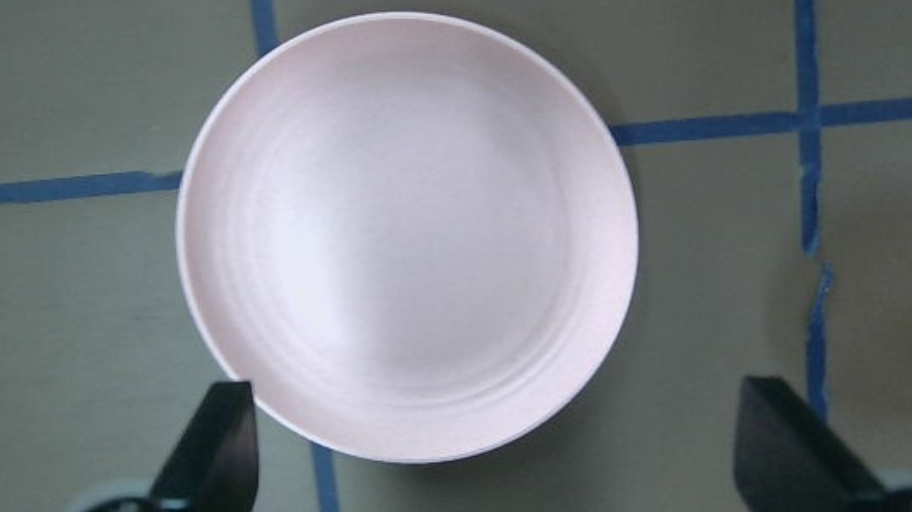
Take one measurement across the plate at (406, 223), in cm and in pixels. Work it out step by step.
Physical span: about 19.8 cm
Opposite edges: (249, 71), (565, 401)
Apparent span = sqrt((565 - 249)^2 + (401 - 71)^2) = 457 px
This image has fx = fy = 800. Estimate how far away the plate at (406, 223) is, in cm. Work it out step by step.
Depth = focal length * physical span / apparent span = 800 * 19.8 / 457 = 34.7 cm
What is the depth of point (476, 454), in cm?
35.9
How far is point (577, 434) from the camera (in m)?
0.385
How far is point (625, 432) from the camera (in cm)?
38.5
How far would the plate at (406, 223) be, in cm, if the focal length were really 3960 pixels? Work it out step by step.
Depth = focal length * physical span / apparent span = 3960 * 19.8 / 457 = 171.6 cm
